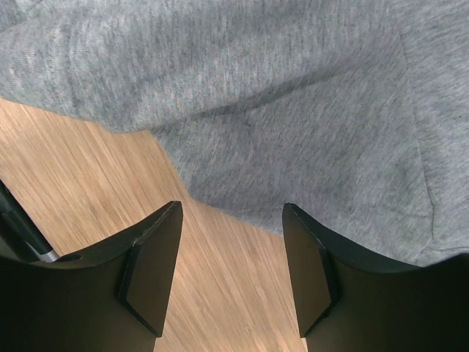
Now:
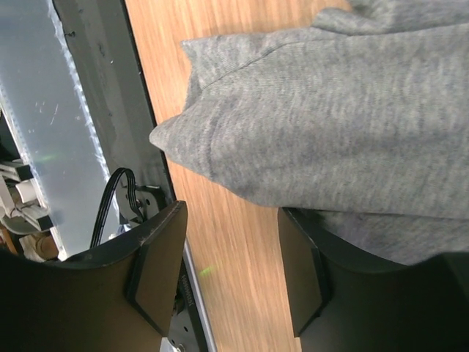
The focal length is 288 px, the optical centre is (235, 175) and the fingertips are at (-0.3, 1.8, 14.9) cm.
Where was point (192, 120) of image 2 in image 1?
[28, 33]
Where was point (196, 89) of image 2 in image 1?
[14, 11]
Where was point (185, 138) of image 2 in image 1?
[25, 53]
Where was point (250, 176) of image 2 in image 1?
[126, 96]
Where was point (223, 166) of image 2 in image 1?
[89, 88]
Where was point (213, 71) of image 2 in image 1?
out of view
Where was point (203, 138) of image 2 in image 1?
[55, 48]
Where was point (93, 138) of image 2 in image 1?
out of view
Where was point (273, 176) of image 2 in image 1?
[153, 90]
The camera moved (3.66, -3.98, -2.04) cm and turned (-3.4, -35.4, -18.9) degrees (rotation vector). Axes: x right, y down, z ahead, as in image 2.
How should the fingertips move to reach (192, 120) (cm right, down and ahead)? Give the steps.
In image 1: (28, 33)
Lens distortion: small
Corrected for the turn = (28, 33) rotated by (3.4, 35.4, 18.9) degrees = (278, 10)
Shift in y = 10 − 120 = -110 px
Pixels from centre = 10 − 175 = -165 px
Depth = (focal length × move down − pixels from centre × move ahead) ÷ shift = (288 × (-3.98) − (-165) × (-2.04)) ÷ (-110) = (-1146.24 − 336.6) ÷ (-110) = -1482.84 ÷ (-110) = 13.5 cm
Right of the camera = (x − centre x) × depth ÷ focal length = (192 − 235) × 13.5 ÷ 288 = -2.0 cm
Down from the camera = (y − centre y) × depth ÷ focal length = (120 − 175) × 13.5 ÷ 288 = -2.6 cm
From the fingertips = (right, down, depth) − fingertips = (-2.0, -2.6, 13.5) − (-0.3, 1.8, 14.9) = (-1.7, -4.4, -1.4) cm
Would closing now pinch that exact spot? no
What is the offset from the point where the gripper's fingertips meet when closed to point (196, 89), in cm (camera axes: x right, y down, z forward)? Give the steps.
In image 1: (14, 11)
Lens distortion: small
Corrected for the turn = (14, 11) rotated by (3.4, 35.4, 18.9) degrees = (273, -10)
Shift in y = -10 − 89 = -99 px
Pixels from centre = -10 − 175 = -185 px
Depth = (focal length × move down − pixels from centre × move ahead) ÷ shift = (288 × (-3.98) − (-185) × (-2.04)) ÷ (-99) = (-1146.24 − 377.4) ÷ (-99) = -1523.64 ÷ (-99) = 15.4 cm
Right of the camera = (x − centre x) × depth ÷ focal length = (196 − 235) × 15.4 ÷ 288 = -2.1 cm
Down from the camera = (y − centre y) × depth ÷ focal length = (89 − 175) × 15.4 ÷ 288 = -4.6 cm
From the fingertips = (right, down, depth) − fingertips = (-2.1, -4.6, 15.4) − (-0.3, 1.8, 14.9) = (-1.8, -6.4, 0.5) cm
Would closing now pinch that exact spot? no
